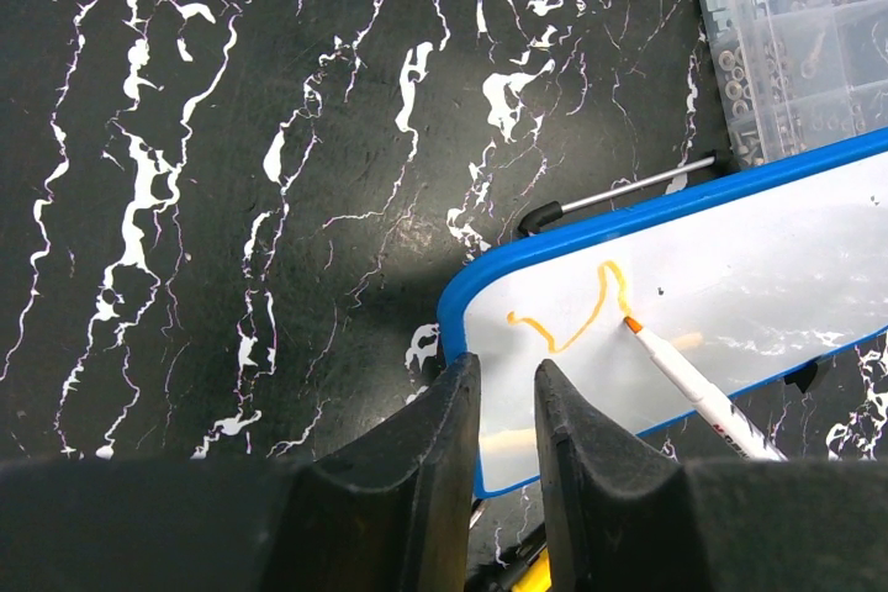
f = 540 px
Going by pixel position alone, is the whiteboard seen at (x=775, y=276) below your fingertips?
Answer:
no
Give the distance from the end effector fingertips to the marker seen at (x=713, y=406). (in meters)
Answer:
0.071 meters
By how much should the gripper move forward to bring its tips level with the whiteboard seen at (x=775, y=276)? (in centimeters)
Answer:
4.9 centimeters
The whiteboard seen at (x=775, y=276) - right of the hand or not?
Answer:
yes
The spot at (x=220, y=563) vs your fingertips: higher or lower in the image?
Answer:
lower
